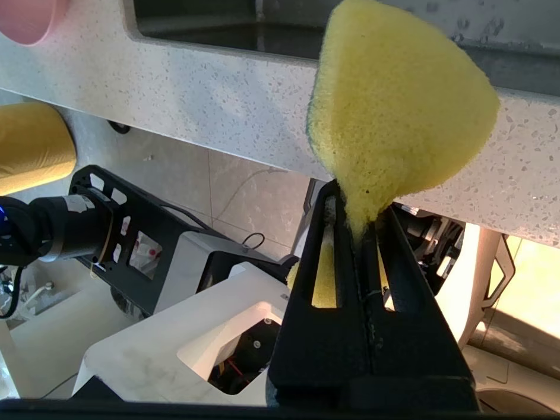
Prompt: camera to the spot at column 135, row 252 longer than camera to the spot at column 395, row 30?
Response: yes

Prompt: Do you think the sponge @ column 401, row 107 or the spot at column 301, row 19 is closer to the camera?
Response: the sponge @ column 401, row 107

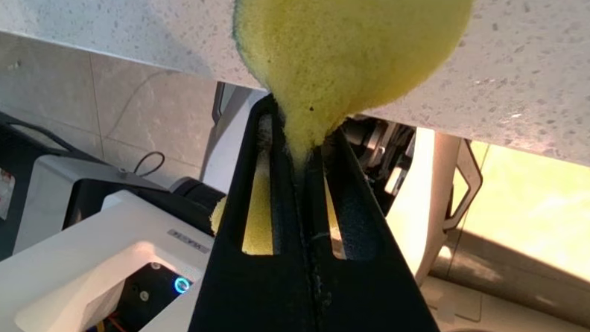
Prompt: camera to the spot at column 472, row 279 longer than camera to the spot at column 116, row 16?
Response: yes

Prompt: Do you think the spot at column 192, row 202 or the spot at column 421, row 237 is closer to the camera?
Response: the spot at column 192, row 202

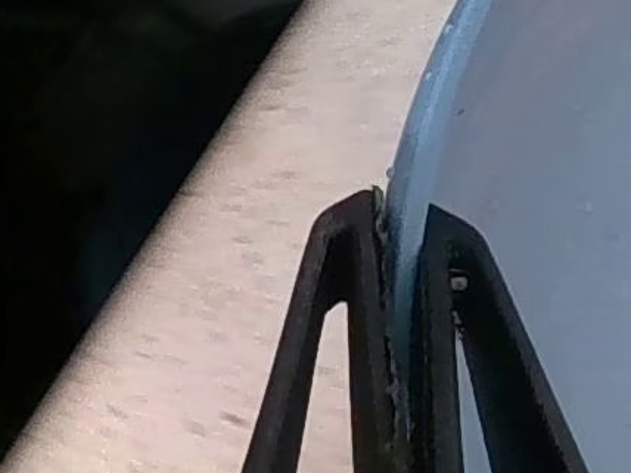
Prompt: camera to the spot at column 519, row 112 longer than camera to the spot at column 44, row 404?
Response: no

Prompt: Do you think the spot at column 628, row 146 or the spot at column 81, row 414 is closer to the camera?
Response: the spot at column 628, row 146

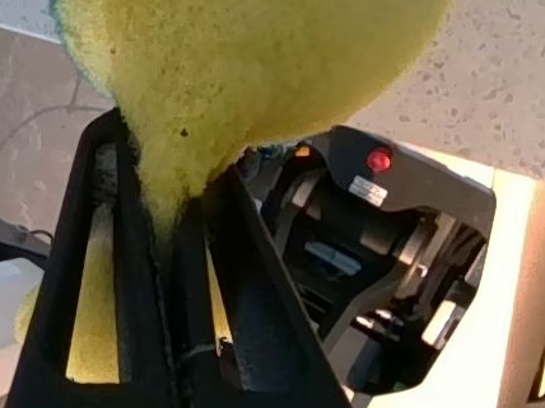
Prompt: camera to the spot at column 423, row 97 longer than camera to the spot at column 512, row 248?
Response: no

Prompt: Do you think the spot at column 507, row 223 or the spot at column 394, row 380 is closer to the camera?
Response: the spot at column 507, row 223

